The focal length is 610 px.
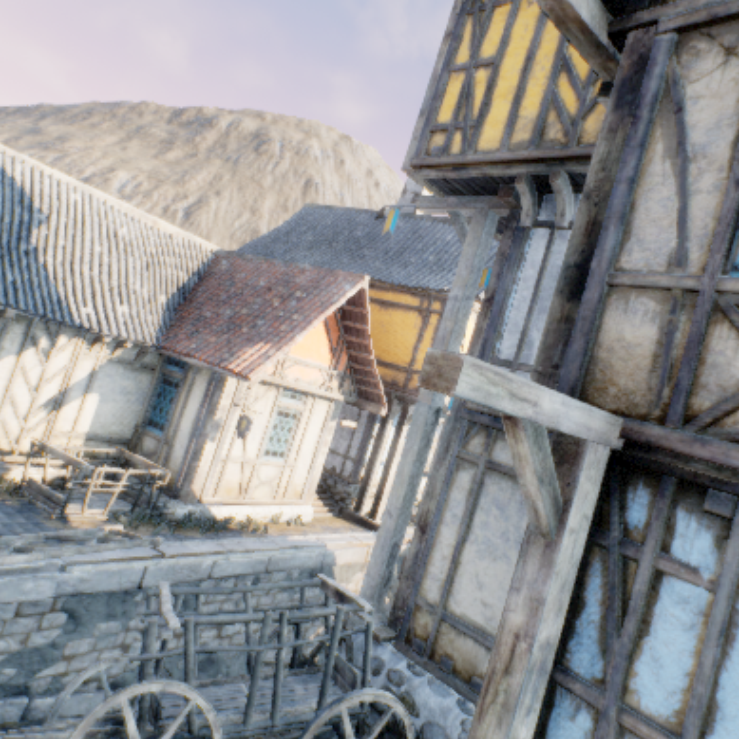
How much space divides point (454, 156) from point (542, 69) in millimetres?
1484

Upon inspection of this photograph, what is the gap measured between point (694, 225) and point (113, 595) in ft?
33.4

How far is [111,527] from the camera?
11.7 meters

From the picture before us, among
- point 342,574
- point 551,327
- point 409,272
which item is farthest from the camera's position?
point 409,272

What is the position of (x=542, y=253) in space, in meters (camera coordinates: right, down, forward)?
(2.14, -1.43, 7.22)

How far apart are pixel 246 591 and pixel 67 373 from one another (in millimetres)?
8497

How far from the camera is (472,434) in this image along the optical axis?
7.34 meters

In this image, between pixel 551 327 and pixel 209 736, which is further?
pixel 209 736

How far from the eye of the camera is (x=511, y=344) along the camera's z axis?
23.7 feet

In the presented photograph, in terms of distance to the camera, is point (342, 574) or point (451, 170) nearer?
point (451, 170)

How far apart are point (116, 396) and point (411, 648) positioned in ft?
32.3

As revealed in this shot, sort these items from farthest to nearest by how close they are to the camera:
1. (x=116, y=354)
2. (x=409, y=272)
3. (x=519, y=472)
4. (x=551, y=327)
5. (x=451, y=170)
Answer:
(x=409, y=272) > (x=116, y=354) > (x=451, y=170) > (x=551, y=327) > (x=519, y=472)

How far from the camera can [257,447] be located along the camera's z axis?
1481 centimetres

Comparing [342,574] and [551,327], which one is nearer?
[551,327]

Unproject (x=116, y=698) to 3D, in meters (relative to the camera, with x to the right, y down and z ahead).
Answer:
(-1.91, 2.53, 5.05)

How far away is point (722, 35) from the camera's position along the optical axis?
3.73 m

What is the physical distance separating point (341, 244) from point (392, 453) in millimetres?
7517

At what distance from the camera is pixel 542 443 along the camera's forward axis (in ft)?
10.6

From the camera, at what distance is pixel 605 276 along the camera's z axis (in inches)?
155

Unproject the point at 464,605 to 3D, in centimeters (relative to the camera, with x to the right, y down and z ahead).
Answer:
(111, 265, 688)

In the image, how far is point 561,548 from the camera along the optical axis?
3408mm

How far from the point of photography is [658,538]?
346 cm

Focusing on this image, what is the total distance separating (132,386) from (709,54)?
13.5m
